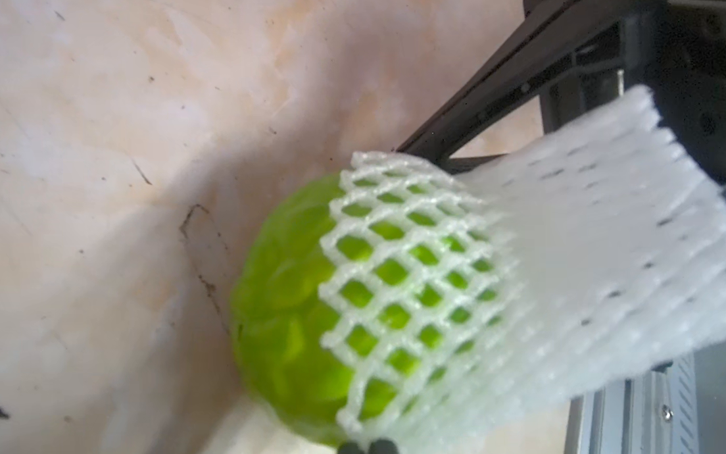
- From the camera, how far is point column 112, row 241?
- 0.126 m
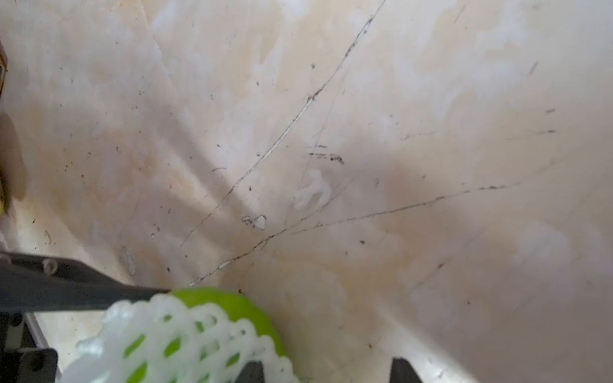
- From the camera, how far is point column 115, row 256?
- 0.233 m
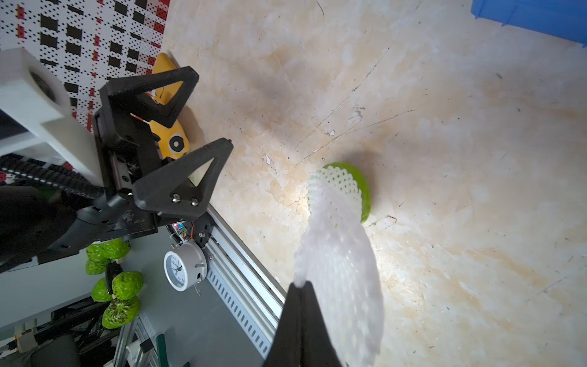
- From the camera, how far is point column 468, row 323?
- 0.218 m
